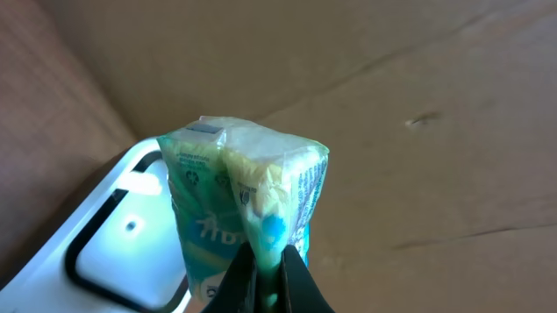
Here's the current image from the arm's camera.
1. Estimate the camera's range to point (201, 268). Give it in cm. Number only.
10.9
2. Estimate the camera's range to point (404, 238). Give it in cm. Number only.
22.2
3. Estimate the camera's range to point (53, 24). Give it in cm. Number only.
23.2
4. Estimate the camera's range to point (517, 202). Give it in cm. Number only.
18.1
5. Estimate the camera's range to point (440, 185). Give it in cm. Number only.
19.4
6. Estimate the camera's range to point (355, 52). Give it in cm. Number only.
17.7
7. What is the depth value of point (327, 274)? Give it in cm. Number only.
26.8
